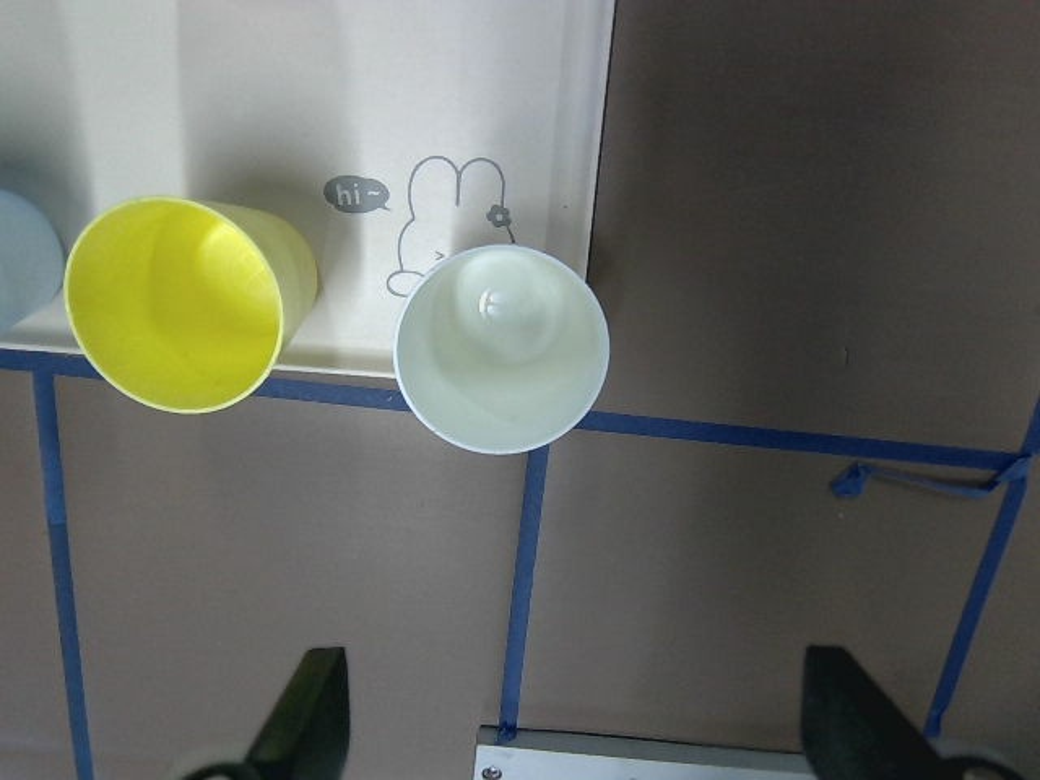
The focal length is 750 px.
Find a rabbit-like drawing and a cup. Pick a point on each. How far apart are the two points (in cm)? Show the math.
Rabbit-like drawing: pixel (457, 202), depth ≈ 33.3 cm
Cup: pixel (189, 293), depth ≈ 32.1 cm
Offset in the image plane ≈ 12.1 cm
Depth offset = 33.3 - 32.1 = 1.2 cm
Distance = √(offset in the image plane² + depth offset²) = √(12.1² + 1.2²) = 12.2 cm
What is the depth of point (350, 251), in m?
0.341
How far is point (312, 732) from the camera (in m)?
0.122
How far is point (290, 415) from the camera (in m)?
0.368
